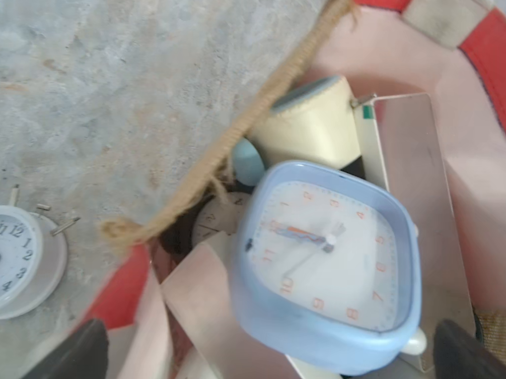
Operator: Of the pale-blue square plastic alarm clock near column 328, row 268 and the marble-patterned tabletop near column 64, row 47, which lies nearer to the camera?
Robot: The pale-blue square plastic alarm clock.
